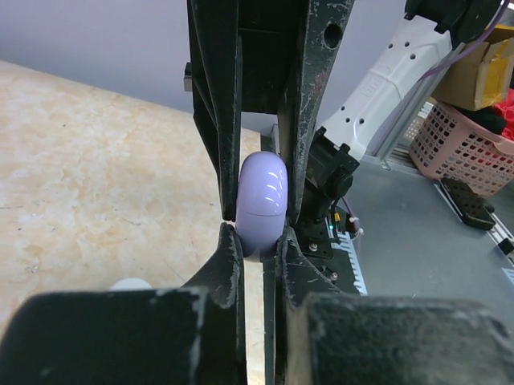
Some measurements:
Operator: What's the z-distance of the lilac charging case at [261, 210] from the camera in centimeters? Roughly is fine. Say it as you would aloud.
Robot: twelve centimetres
